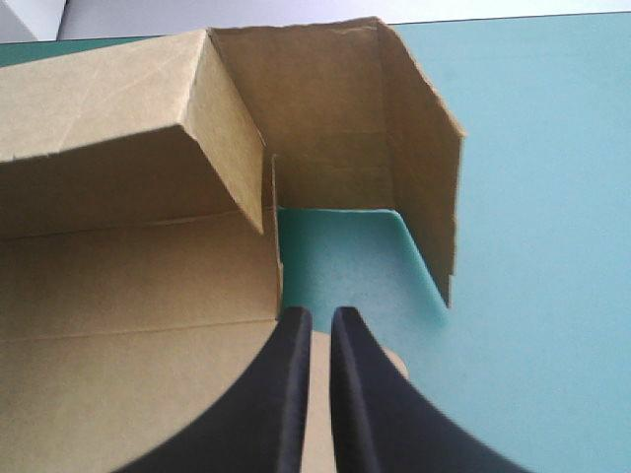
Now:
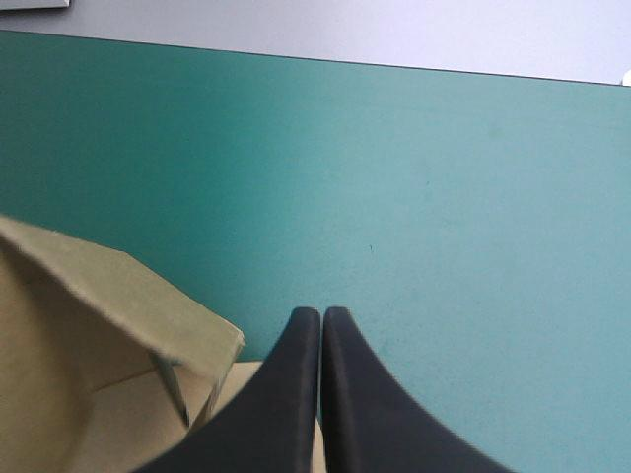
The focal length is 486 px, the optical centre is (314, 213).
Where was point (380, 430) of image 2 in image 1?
on the gripper
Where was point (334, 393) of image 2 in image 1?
on the gripper
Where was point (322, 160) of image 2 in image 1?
hidden
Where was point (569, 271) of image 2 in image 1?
[539, 206]
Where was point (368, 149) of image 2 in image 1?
hidden
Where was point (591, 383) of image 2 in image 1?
[575, 317]
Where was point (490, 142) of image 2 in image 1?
[444, 91]
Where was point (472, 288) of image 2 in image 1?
hidden
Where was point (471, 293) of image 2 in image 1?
hidden
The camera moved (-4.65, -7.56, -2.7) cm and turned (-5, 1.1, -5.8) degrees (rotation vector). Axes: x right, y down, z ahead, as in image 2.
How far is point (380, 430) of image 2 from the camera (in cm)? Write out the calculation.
In image 1: it moves with the camera, so can't triangulate
Estimated depth: about 7.0 cm
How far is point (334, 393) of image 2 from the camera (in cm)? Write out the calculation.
In image 1: it moves with the camera, so can't triangulate
Estimated depth: about 8.5 cm
